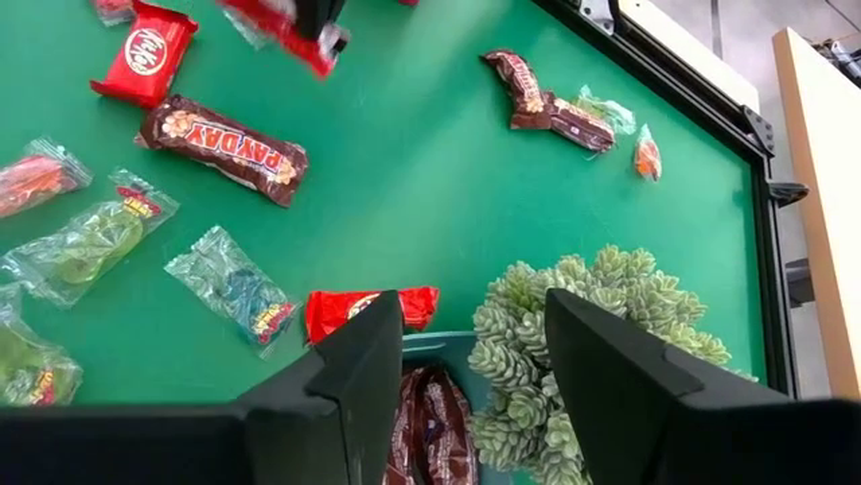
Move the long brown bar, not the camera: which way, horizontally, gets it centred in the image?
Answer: right
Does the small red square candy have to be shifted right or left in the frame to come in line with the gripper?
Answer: right
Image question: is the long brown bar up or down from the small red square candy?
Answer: down
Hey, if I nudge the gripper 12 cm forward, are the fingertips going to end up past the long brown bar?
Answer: No.
